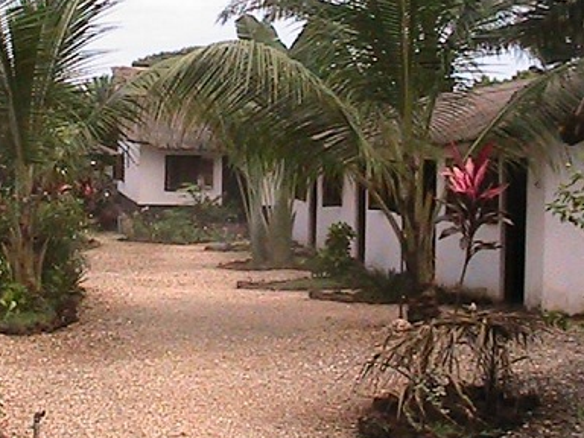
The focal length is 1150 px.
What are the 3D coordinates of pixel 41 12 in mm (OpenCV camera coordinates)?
(-2755, -2269, 12502)

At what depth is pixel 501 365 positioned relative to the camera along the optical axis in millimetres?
8051

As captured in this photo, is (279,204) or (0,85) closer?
(0,85)

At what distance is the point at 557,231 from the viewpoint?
520 inches

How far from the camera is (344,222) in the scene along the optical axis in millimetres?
20269

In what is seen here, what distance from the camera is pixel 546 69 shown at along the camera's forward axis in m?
13.7

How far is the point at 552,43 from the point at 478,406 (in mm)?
6308

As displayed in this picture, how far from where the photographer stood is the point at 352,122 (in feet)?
36.9

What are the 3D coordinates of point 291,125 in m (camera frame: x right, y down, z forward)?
(-0.01, -0.94, 11.64)

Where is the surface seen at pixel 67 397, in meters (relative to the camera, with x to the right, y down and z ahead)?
(-1.78, 1.42, 9.17)

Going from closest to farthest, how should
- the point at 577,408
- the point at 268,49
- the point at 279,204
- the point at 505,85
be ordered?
1. the point at 577,408
2. the point at 268,49
3. the point at 505,85
4. the point at 279,204

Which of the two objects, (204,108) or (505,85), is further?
(505,85)

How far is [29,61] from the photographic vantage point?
41.1 feet

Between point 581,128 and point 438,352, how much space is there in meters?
4.29

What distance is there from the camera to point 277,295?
654 inches

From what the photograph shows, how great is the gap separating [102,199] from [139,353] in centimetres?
1827

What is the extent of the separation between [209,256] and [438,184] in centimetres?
885

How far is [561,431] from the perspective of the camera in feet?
25.2

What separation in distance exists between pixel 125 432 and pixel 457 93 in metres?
5.85

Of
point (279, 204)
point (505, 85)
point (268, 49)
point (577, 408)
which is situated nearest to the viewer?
point (577, 408)

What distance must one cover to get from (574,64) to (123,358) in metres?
5.22

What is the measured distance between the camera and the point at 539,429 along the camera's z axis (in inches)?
307

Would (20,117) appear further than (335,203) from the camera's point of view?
No
